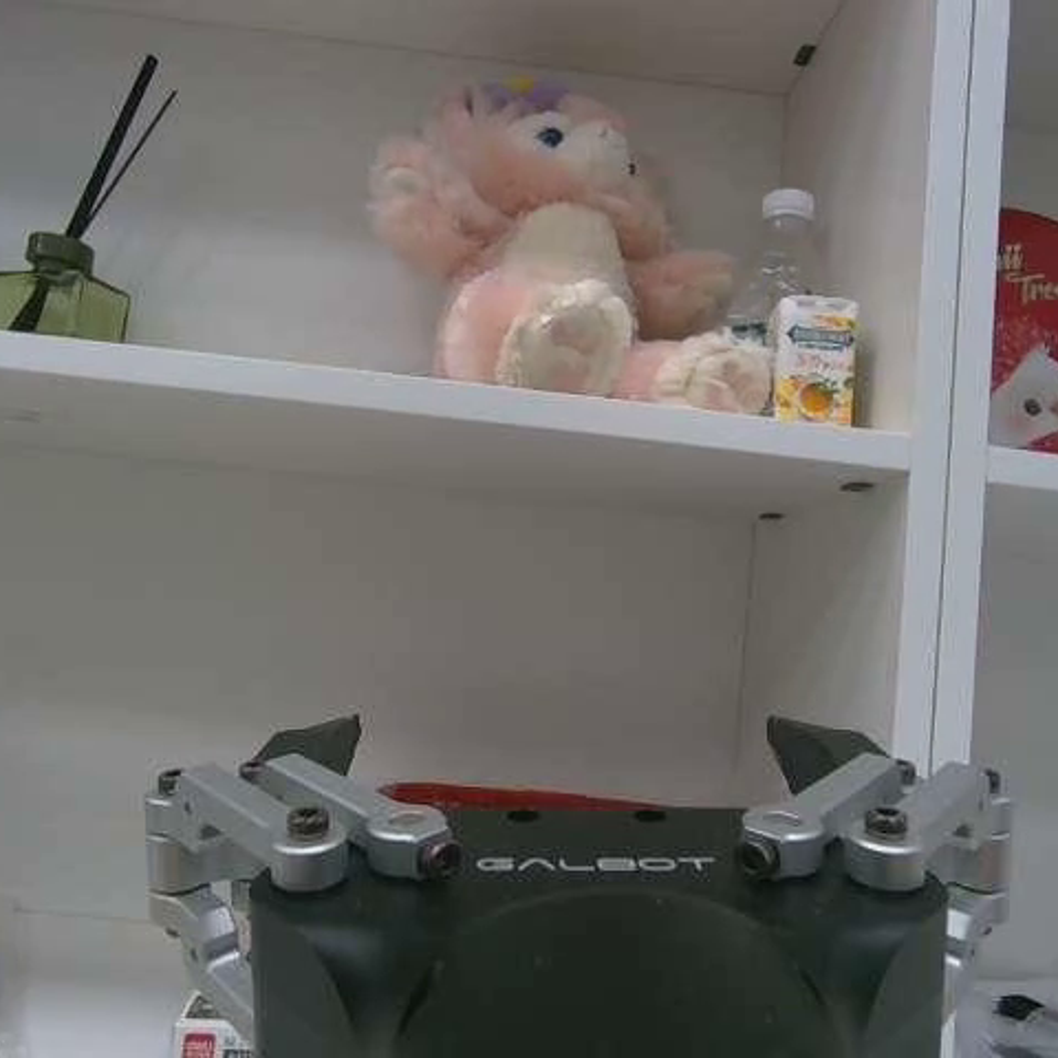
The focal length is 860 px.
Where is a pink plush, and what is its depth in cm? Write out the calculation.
Position in the image: (521, 199)
Endpoints: (372, 216), (725, 256)
Size in pixels = sqrt((725 - 372)^2 + (256 - 216)^2) = 355 px
Actual size ≈ 21.8 cm
Depth = focal length * actual size / size in pixels = 860 * 21.8 / 355 = 52.8 cm
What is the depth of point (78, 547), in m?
0.60
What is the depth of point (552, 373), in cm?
40.3
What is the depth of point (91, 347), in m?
0.39
